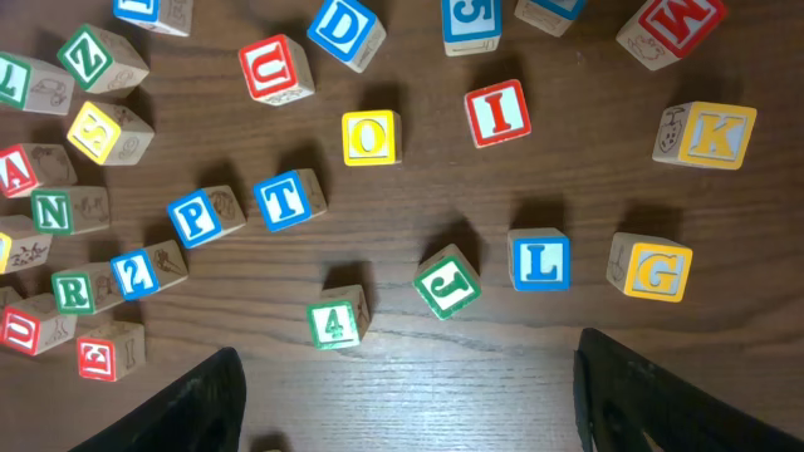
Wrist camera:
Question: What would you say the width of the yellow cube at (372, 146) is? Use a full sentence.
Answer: The estimated width of the yellow cube at (372, 146) is 1.3 in.

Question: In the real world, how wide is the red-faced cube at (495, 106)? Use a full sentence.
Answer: To grasp the red-faced cube at (495, 106), the gripper must open about 1.2 in.

